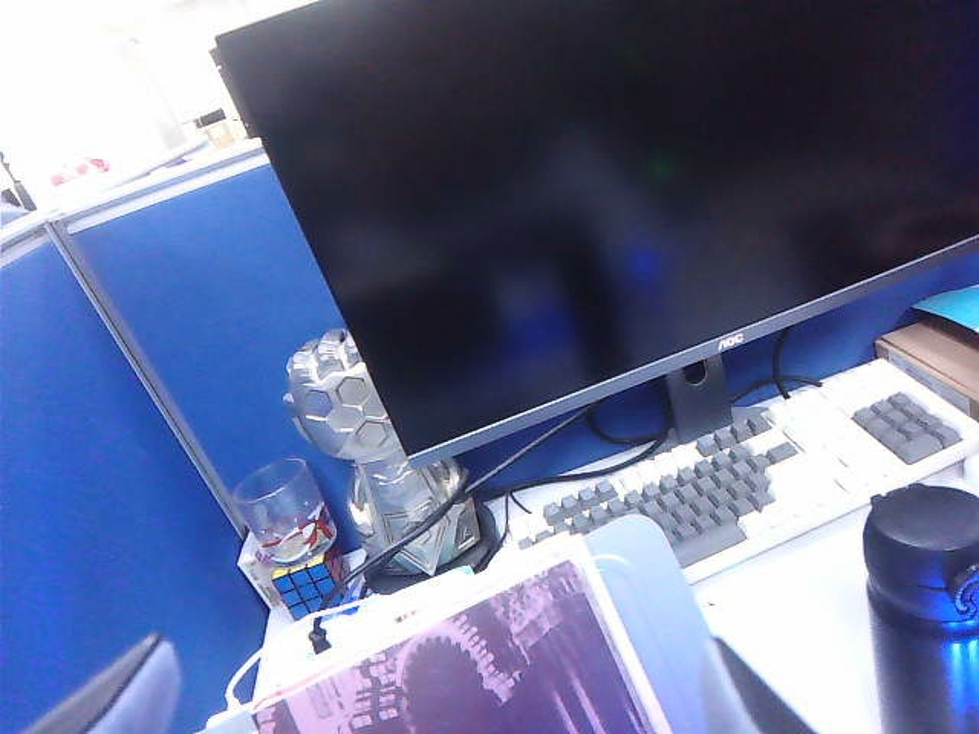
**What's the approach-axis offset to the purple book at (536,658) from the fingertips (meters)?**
0.134 meters

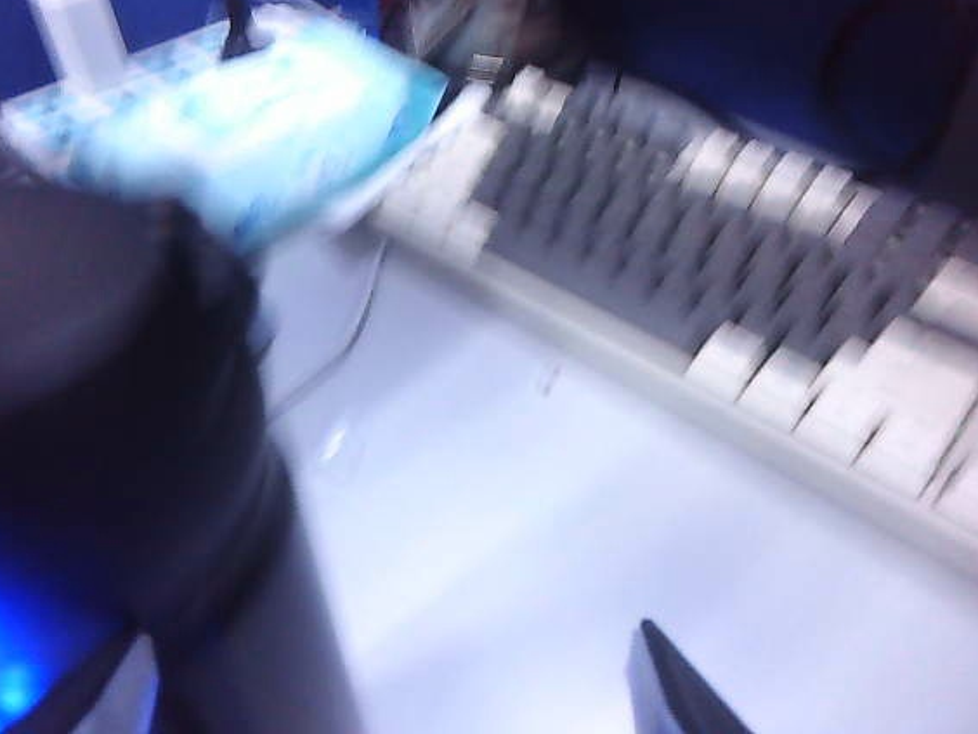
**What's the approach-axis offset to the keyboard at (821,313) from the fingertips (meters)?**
0.225 meters

